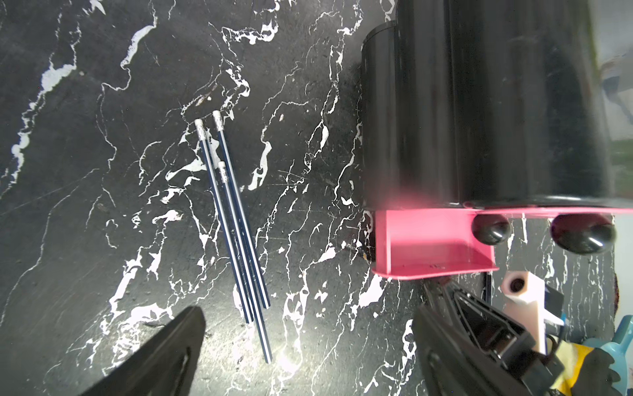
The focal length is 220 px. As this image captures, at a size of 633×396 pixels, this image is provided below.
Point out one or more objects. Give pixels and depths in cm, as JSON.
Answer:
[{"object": "pencils", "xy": [236, 223], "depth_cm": 21.2}]

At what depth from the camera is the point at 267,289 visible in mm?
224

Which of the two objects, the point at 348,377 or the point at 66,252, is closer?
the point at 66,252

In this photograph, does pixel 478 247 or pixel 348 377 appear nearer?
pixel 348 377

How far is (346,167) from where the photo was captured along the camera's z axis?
269mm

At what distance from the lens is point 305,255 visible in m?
0.241

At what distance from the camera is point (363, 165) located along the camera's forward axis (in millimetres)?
257

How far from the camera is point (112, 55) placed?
0.194m

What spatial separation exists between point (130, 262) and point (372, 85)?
28.2 cm

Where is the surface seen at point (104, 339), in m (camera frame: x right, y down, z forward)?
(-0.163, 0.108, 0.175)

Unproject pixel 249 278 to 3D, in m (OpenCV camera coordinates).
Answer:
(-0.058, 0.076, 0.213)

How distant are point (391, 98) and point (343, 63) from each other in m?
0.096

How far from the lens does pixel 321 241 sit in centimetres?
24.9

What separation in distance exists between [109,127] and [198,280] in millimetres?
146

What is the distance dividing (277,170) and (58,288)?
195 mm

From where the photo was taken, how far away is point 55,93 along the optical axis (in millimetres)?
178

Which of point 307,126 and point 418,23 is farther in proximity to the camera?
point 307,126

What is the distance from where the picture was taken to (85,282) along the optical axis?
174 millimetres
